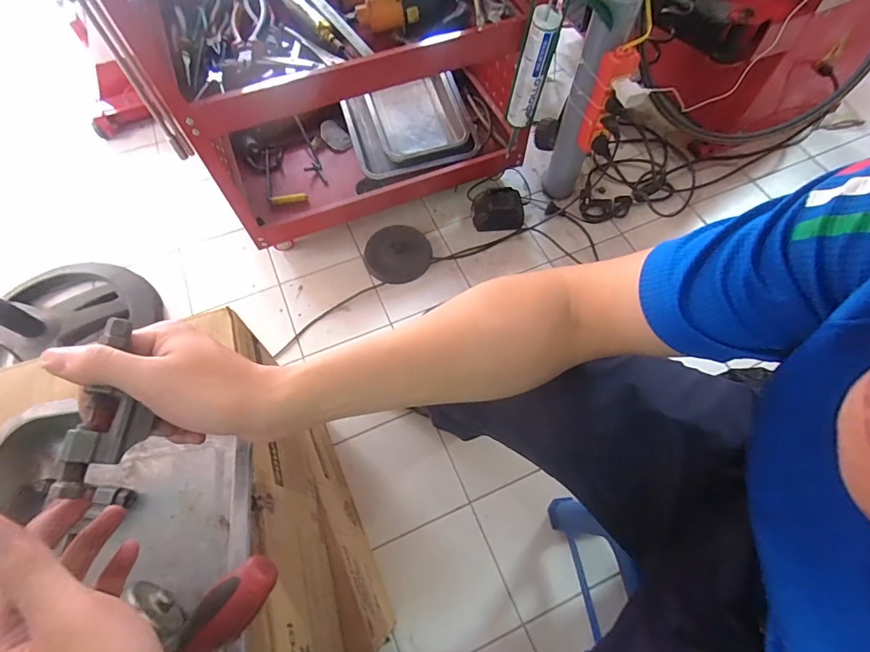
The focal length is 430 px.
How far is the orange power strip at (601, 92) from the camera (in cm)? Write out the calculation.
Edges: (635, 48), (578, 146)
True span ≈ 22.1 cm
Span in pixels = √((635 − 578)² + (146 − 48)²) = 113 px
Distance from the camera = focal length × true span ÷ span in pixels = 430 × 22.1 ÷ 113 = 84.1 cm
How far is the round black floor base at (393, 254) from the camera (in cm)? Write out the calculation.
Edges: (363, 255), (432, 255)
True span ≈ 16.5 cm
Span in pixels = 432 − 363 = 69 px
Distance from the camera = focal length × true span ÷ span in pixels = 430 × 16.5 ÷ 69 = 102.8 cm
